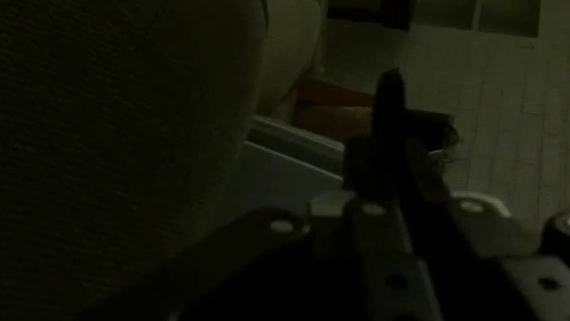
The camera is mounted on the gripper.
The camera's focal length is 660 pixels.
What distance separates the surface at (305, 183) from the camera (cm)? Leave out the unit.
47.9

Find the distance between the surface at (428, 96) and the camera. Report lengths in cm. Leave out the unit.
227.7

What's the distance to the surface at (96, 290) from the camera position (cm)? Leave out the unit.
23.2

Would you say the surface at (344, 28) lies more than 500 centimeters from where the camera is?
no

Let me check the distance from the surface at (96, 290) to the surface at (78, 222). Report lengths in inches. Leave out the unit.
1.0

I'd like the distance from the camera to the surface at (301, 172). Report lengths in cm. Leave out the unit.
48.3

